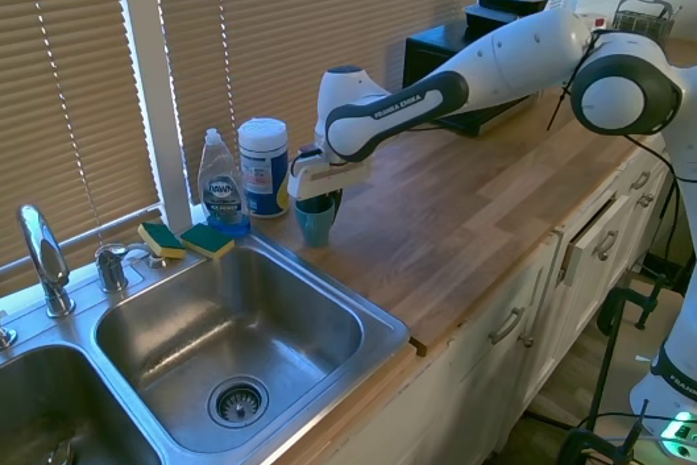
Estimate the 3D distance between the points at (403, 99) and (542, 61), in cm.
19.9
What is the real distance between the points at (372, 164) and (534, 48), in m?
0.45
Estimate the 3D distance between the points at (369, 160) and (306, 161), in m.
0.16
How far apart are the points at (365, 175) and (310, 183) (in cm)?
15.1
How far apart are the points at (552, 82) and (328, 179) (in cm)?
45.3
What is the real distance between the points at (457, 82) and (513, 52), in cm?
8.4
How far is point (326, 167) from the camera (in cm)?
104.2
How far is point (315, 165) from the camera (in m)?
1.02
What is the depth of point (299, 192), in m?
1.03
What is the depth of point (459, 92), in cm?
77.6
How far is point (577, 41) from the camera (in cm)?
70.6
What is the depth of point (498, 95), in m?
0.78
